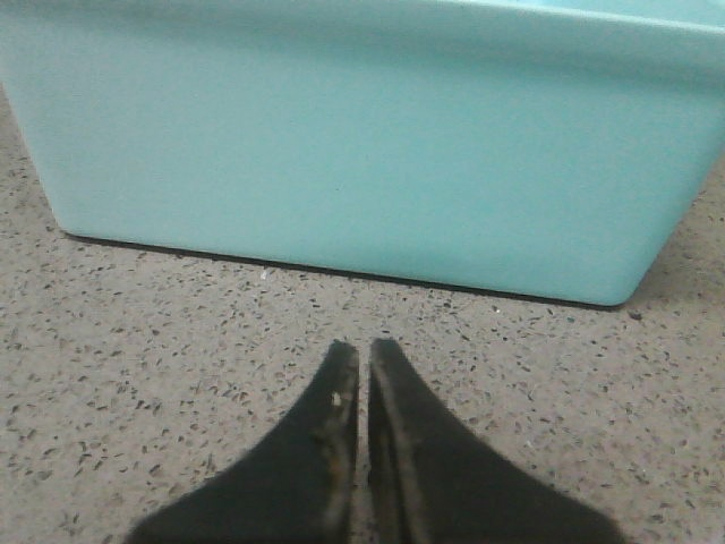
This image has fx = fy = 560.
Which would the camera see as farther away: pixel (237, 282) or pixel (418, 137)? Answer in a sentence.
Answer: Pixel (237, 282) sits farther back.
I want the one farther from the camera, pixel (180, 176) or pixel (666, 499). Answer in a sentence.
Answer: I think pixel (180, 176).
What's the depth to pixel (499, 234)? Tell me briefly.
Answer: 19.4 centimeters from the camera.
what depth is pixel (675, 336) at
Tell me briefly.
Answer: Approximately 20.9 centimeters.
